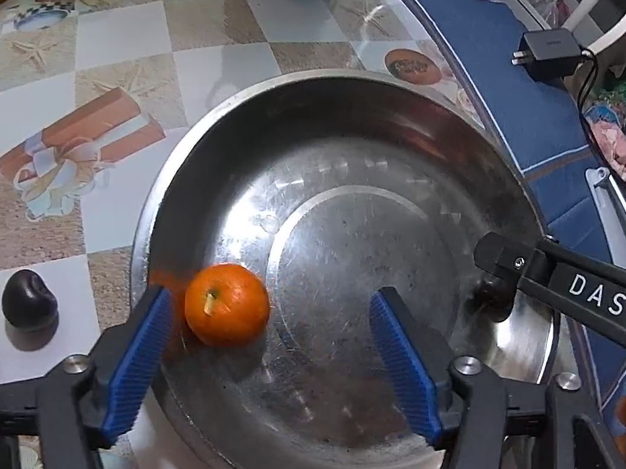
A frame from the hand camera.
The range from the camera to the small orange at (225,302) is 0.145 m.
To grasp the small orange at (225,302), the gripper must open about 0.036 m.
